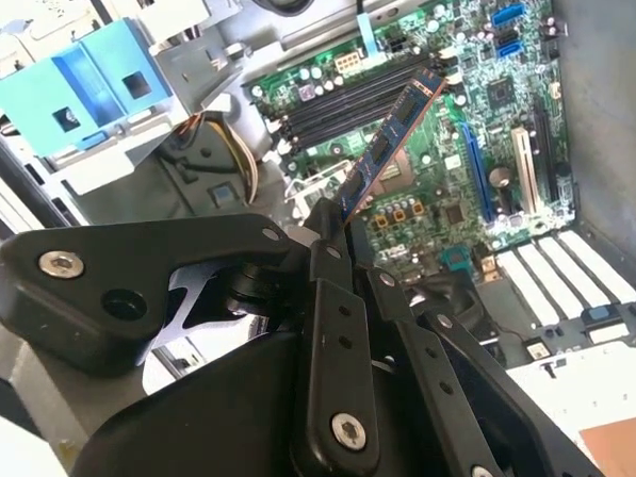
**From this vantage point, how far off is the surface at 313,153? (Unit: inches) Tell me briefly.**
Maybe 15.0 inches.

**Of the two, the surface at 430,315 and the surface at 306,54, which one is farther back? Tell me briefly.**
The farther one is the surface at 306,54.

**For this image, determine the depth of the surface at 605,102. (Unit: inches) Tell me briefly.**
It's about 11.8 inches away.

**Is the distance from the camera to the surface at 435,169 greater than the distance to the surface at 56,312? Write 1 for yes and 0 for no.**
1

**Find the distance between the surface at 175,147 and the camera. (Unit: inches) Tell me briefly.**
Looks like 15.3 inches.

